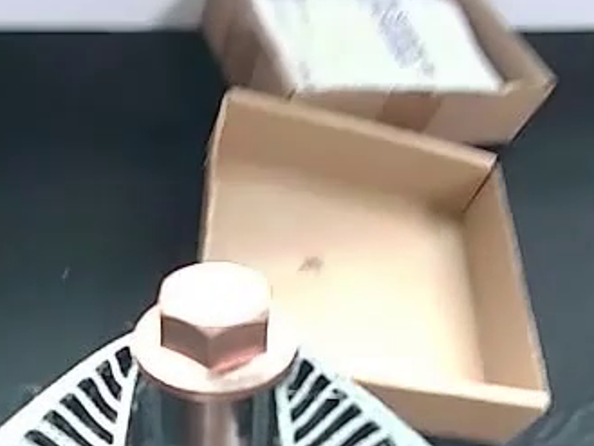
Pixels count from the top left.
Please report the distance between the lens and the point at (584, 356). Measure in inches. Answer in a sentence. The image puts the point at (584, 356) at a depth of 19.0 inches.
the point at (105, 282) or the point at (593, 387) nearer to camera
Answer in a sentence. Between the point at (105, 282) and the point at (593, 387), the one more in the foreground is the point at (105, 282).
If you measured from the camera, how much farther would the point at (287, 224) be than the point at (251, 371) in inches? Answer in a sentence. The distance from the camera to the point at (287, 224) exceeds that to the point at (251, 371) by 13.2 inches.
From the camera, how far is the point at (315, 35) in inches? Answer in a sentence. The point at (315, 35) sits 20.1 inches from the camera.
Quick one: depth of the point at (190, 141) in inches? Answer in a sentence. The image puts the point at (190, 141) at a depth of 18.5 inches.
